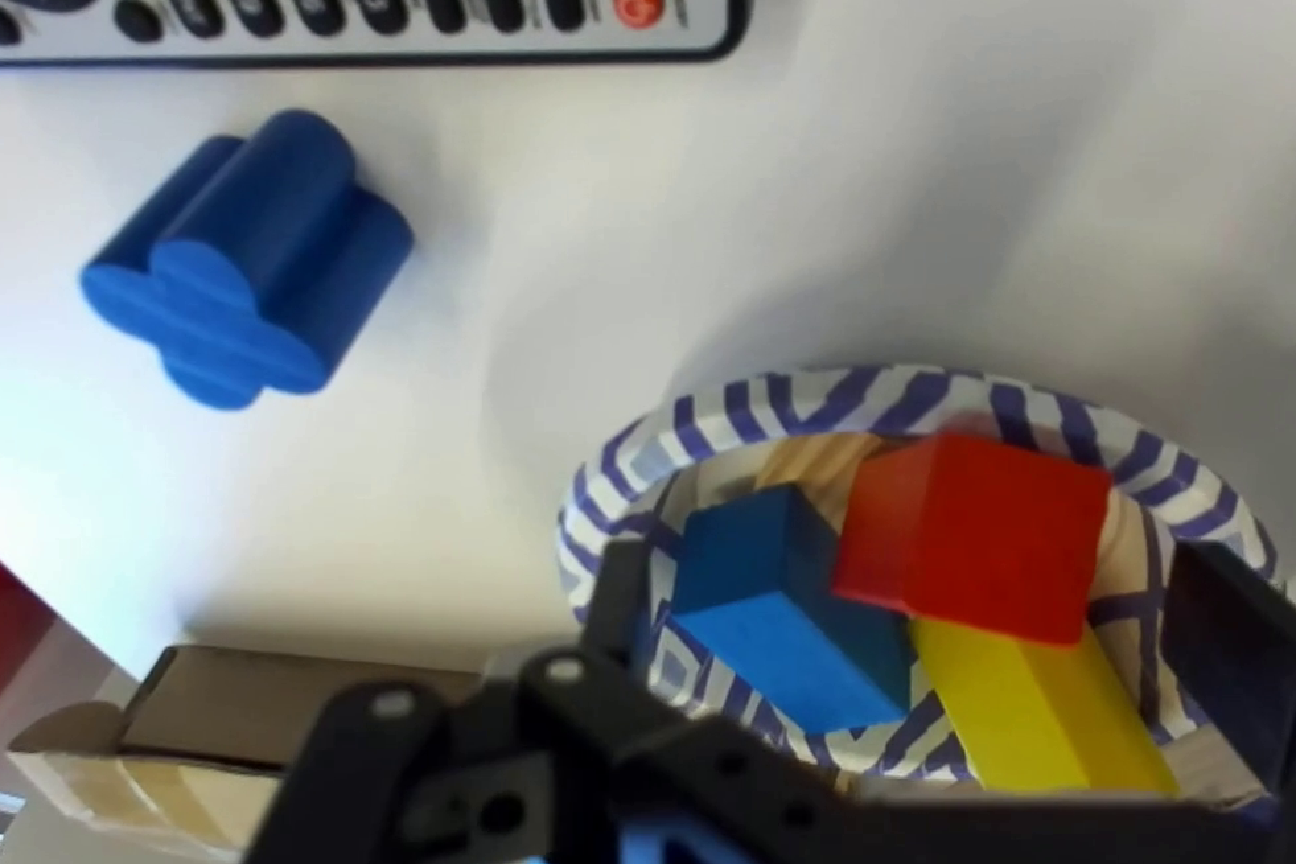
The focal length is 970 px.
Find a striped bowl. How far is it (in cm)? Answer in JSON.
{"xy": [860, 399], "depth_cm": 14.8}
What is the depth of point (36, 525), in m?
0.313
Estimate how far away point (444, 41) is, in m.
0.131
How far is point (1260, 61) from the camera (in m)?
0.143
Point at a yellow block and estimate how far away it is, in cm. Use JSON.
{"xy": [1033, 716], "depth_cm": 20.3}
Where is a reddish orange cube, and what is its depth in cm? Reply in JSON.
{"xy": [979, 537], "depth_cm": 13.7}
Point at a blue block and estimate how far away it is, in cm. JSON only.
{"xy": [793, 624], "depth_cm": 19.5}
